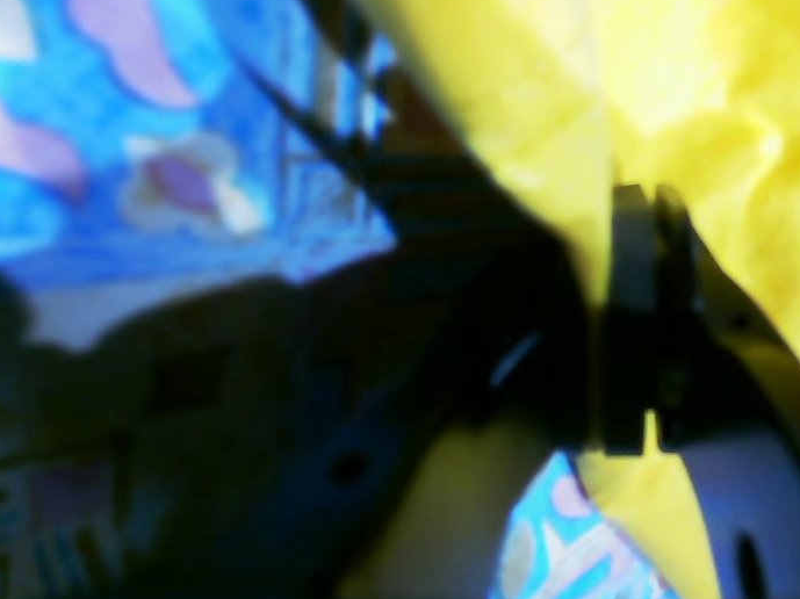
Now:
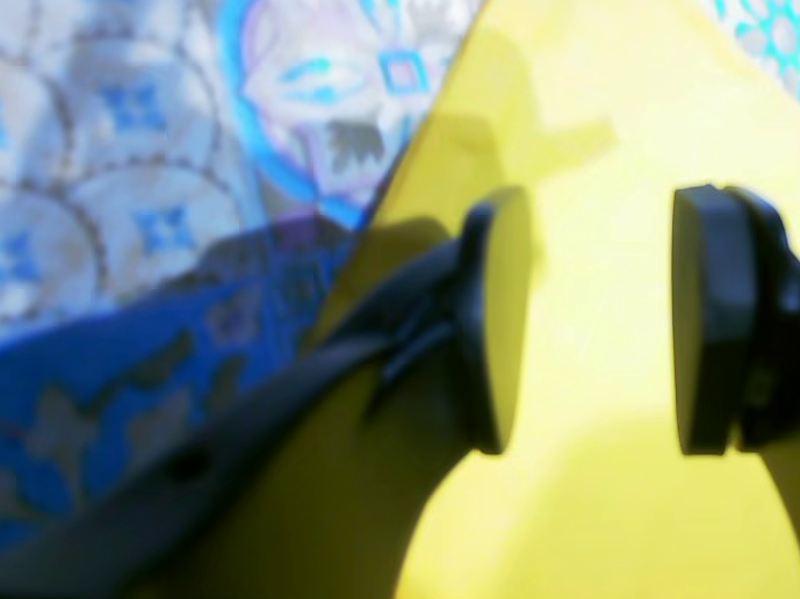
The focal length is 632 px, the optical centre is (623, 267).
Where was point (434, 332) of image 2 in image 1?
on the gripper
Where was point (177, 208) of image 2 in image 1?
out of view
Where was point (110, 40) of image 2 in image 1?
out of view
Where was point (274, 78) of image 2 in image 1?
out of view
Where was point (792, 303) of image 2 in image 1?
on the gripper
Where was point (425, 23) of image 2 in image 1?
out of view
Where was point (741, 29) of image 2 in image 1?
out of view
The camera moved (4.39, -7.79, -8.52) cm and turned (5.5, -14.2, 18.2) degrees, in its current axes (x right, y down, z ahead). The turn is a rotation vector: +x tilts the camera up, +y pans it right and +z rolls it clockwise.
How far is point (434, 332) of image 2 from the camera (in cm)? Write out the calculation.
Same point in image 1: it moves with the camera, so can't triangulate
Estimated depth ~ 8.8 cm
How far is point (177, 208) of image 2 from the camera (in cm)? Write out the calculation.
Same point in image 1: out of view, so can't triangulate
Estimated depth ~ 15.6 cm
